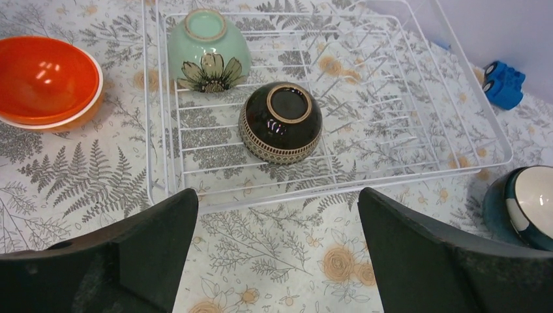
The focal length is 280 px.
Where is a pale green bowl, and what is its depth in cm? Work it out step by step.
Location: (210, 57)
Opposite edges: (168, 50), (248, 50)
Span in the image = 248 - 168 = 80 px
Real span ~ 10.4 cm
Depth = focal length * real span / span in the image = 280 * 10.4 / 80 = 36.4 cm
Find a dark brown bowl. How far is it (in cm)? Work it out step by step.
Location: (281, 117)
Opposite edges: (239, 123), (321, 123)
Span in the image = 321 - 239 = 82 px
Real span ~ 10.3 cm
Depth = focal length * real span / span in the image = 280 * 10.3 / 82 = 35.2 cm
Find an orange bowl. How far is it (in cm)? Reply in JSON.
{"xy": [51, 78], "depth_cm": 33.6}
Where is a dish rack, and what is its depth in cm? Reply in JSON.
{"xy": [411, 130], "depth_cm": 45.9}
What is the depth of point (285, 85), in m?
0.338
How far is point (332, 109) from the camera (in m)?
0.446
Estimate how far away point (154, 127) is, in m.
0.382
